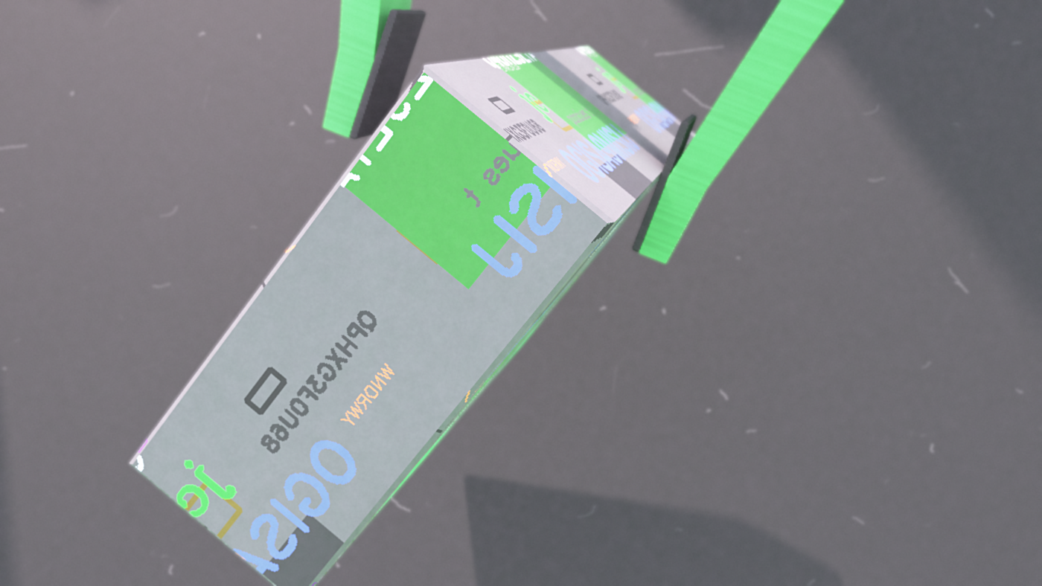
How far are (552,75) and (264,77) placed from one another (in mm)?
194

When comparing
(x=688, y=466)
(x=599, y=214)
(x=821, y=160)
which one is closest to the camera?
(x=599, y=214)

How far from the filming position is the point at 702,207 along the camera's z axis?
0.445 metres

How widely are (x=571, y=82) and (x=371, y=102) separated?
1.77 inches

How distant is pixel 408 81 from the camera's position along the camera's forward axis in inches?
18.04

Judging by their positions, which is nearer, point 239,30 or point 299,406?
point 299,406

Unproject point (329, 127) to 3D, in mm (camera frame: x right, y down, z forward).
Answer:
(-42, -36, 295)

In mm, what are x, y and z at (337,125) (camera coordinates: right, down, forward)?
(-40, -37, 294)

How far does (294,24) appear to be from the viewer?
465 millimetres

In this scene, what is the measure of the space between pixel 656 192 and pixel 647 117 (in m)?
0.058

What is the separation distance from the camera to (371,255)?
0.220 metres

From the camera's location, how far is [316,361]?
22.5 centimetres

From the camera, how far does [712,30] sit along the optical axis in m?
0.465

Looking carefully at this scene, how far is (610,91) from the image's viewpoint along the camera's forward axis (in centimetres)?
33.1

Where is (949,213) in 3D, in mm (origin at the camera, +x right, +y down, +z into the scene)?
(141, -26, 445)

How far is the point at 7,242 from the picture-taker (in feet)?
1.443

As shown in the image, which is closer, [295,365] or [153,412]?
[295,365]

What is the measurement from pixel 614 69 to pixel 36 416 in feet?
0.689

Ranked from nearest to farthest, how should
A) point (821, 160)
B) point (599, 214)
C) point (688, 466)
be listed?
1. point (599, 214)
2. point (688, 466)
3. point (821, 160)

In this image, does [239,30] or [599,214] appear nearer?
[599,214]

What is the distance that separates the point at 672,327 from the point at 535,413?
0.172 ft

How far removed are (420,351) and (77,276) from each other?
25.0 centimetres

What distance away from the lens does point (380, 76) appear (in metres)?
0.293
